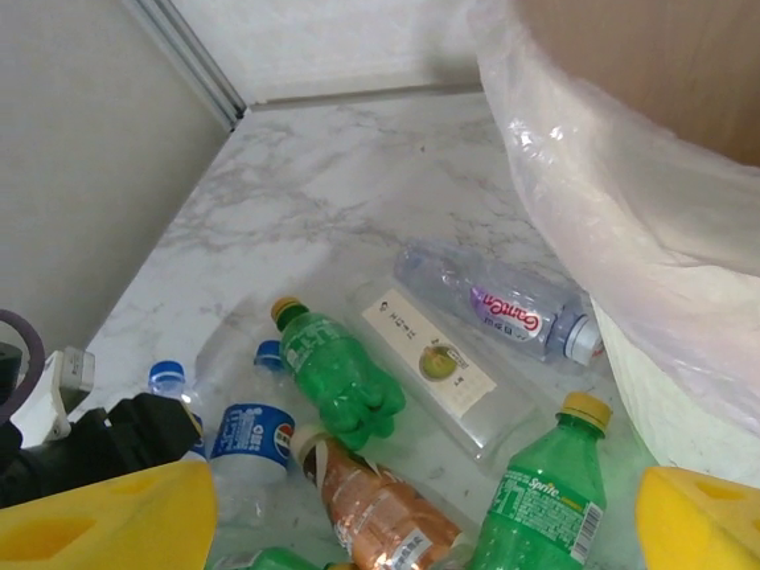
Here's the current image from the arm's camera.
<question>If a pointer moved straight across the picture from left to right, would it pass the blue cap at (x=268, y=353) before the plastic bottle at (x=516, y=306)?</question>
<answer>yes</answer>
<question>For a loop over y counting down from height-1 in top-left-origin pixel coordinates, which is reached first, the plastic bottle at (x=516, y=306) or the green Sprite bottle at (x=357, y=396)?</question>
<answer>the green Sprite bottle</answer>
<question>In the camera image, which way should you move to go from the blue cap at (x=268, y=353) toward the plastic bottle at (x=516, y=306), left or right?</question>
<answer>right</answer>
